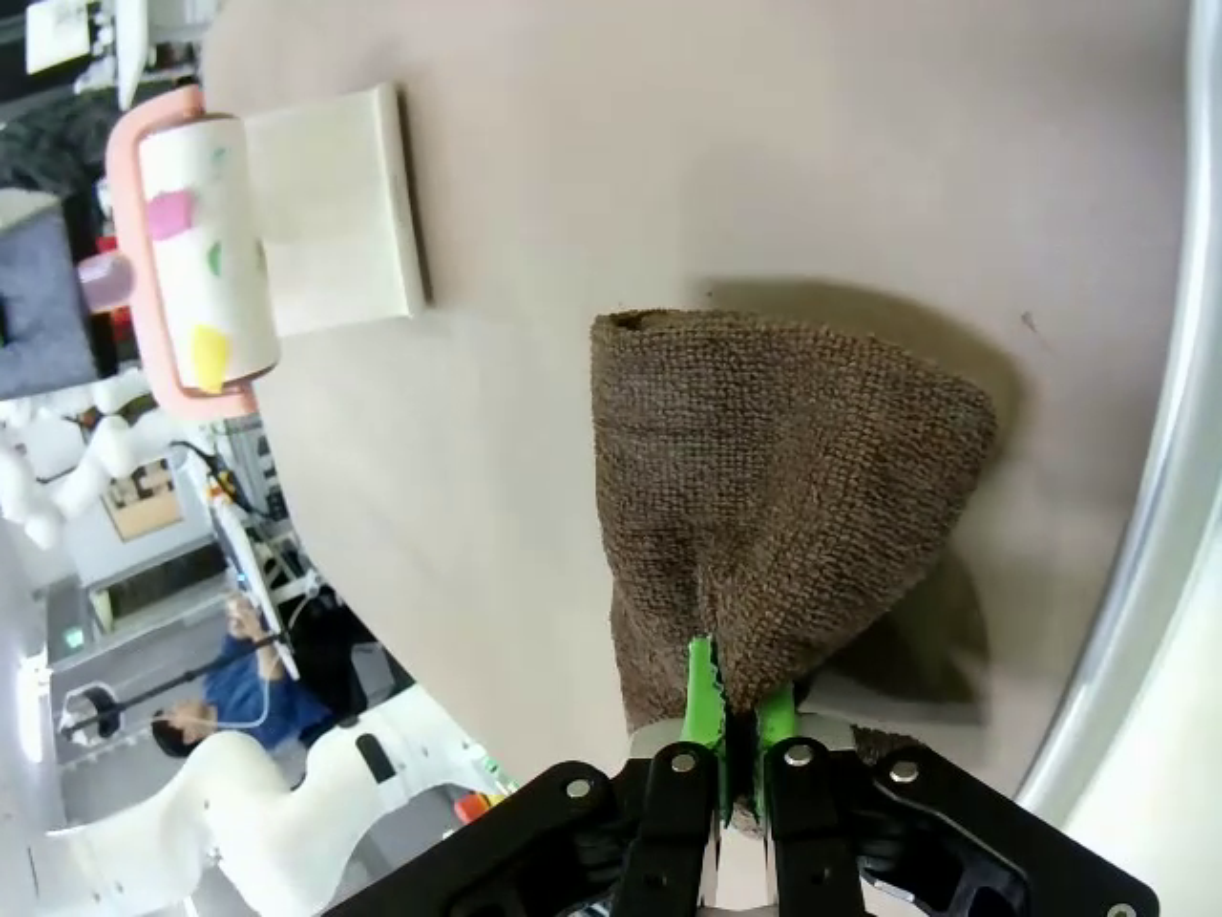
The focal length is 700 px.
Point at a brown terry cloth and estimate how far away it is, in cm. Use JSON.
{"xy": [791, 467], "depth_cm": 12.6}
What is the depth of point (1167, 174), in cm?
8.4
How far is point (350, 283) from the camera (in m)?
0.289
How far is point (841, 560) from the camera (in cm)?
11.6
